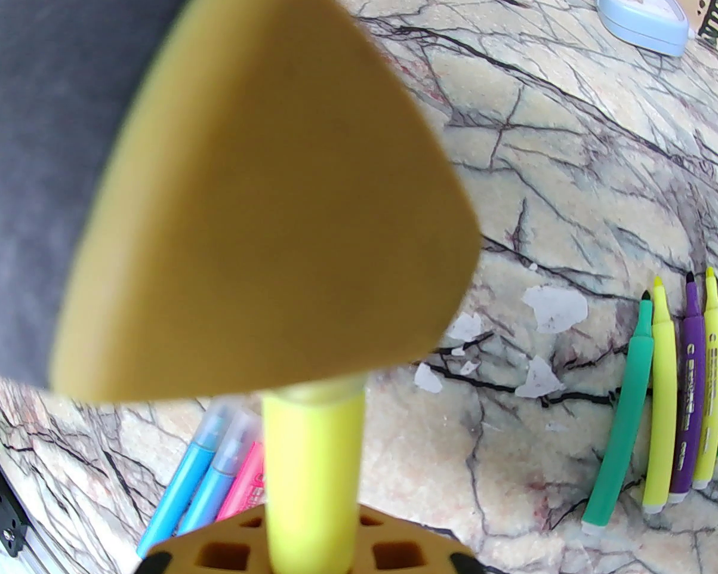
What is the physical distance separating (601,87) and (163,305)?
11.81 inches

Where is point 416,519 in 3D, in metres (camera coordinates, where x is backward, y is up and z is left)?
(-0.166, -0.110, -0.031)

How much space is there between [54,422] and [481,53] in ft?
1.366

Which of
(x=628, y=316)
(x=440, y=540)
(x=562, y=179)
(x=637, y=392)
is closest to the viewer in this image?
(x=440, y=540)

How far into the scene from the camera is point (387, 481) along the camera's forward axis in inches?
6.88

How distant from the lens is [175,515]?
0.177 metres

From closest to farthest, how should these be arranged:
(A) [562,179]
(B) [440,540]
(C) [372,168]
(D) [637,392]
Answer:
(C) [372,168]
(B) [440,540]
(D) [637,392]
(A) [562,179]

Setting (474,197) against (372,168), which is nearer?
(372,168)

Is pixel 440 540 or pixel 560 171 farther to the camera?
pixel 560 171

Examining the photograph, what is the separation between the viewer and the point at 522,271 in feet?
0.626

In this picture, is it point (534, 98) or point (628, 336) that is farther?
point (534, 98)

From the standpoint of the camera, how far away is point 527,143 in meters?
0.210

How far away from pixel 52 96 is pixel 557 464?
0.208m

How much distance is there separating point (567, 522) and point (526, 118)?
22.7 cm

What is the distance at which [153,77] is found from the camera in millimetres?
18

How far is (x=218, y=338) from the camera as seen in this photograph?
0.026 m

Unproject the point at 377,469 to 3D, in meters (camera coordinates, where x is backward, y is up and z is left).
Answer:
(-0.177, -0.087, -0.011)

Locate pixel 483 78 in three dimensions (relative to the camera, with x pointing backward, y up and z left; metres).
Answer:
(-0.229, 0.137, -0.087)

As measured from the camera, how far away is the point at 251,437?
0.616 ft

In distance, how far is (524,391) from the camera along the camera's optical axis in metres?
0.174

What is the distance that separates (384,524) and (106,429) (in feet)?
0.730

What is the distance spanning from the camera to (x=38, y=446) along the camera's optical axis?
0.720 feet

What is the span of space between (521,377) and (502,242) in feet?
0.225
